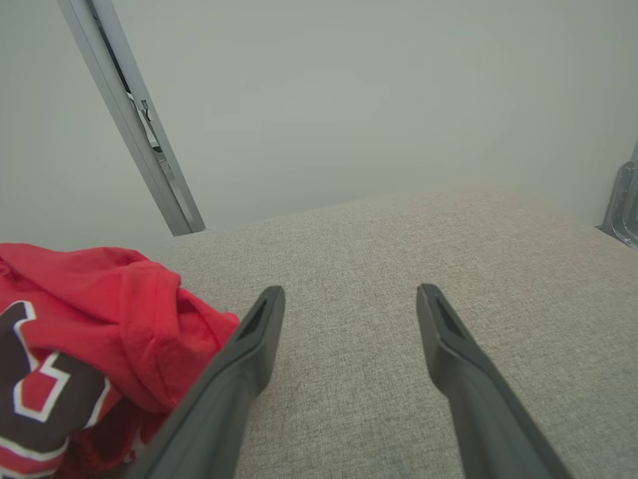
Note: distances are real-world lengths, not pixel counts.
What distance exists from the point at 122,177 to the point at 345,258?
1.826 feet

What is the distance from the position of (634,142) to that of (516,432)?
93.6cm

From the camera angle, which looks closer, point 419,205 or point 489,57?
point 419,205

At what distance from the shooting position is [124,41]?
56.5cm

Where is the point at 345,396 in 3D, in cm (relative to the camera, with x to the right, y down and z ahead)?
(1.4, 8.7, 17.5)

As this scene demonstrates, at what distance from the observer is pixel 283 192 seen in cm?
70.1

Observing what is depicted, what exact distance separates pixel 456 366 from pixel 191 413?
0.057 meters

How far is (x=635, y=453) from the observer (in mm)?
123

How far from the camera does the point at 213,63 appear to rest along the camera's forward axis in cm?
58.6

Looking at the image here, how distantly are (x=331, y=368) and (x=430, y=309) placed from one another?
123 mm

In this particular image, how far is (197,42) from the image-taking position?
1.872ft

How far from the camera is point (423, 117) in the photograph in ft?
2.090

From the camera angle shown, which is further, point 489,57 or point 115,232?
point 115,232

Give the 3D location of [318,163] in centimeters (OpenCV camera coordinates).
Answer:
(-0.2, -15.2, 67.4)

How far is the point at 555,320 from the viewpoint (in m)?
0.194

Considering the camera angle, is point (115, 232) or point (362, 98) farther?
point (115, 232)

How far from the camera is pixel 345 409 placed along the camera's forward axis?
0.551 feet

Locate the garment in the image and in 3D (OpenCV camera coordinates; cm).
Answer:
(54, 313), at (-10.4, 2.9, 13.3)
